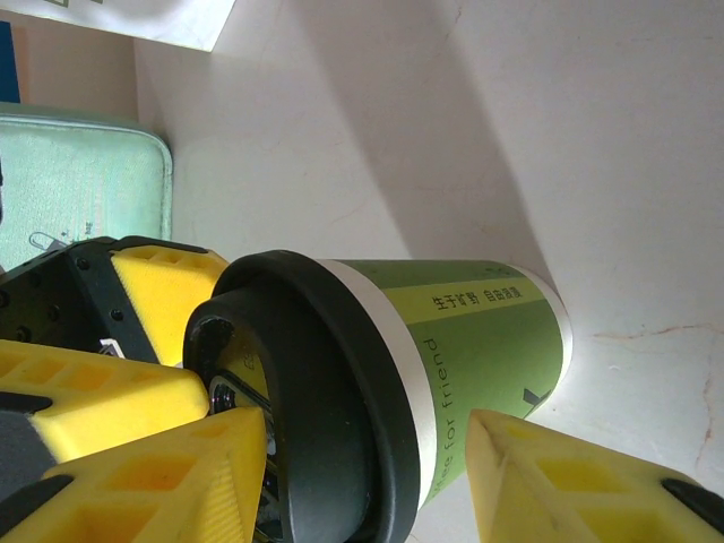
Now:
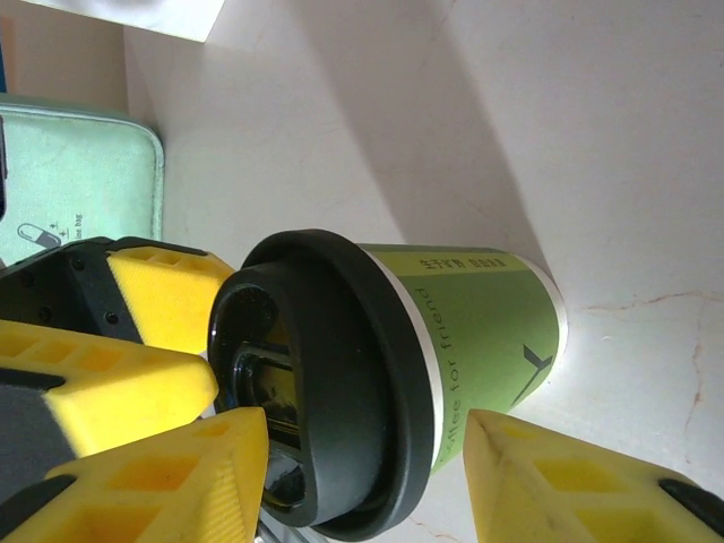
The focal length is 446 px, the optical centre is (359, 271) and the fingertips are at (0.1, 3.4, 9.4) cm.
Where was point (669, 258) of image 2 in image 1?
[678, 288]
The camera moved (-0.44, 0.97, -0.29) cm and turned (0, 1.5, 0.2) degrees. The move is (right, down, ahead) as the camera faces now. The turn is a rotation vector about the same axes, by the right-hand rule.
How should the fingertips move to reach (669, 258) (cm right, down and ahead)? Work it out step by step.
Match in image 1: (678, 288)
Lens distortion: small
Corrected for the turn = (678, 288) rotated by (0, -1.5, -0.2) degrees = (661, 287)
Disparity in y = 287 - 258 = 29 px
Pixels from centre = 287 - 271 = 16 px
Depth = (focal length · move down - pixels from centre · move ahead) / disparity = (446 · 0.97 - 16 · (-0.29)) / 29 = (432.62 - (-4.64)) / 29 = 437.26 / 29 = 15.1 cm
Right of the camera = (x - centre x) · depth / focal length = (669 - 359) · 15.1 / 446 = 10.5 cm
Down from the camera = (y - centre y) · depth / focal length = (258 - 271) · 15.1 / 446 = -0.4 cm
Offset = (right, down, depth) - fingertips = (10.5, -0.4, 15.1) - (0.1, 3.4, 9.4) = (10.4, -3.8, 5.7) cm
Between the fingers? no
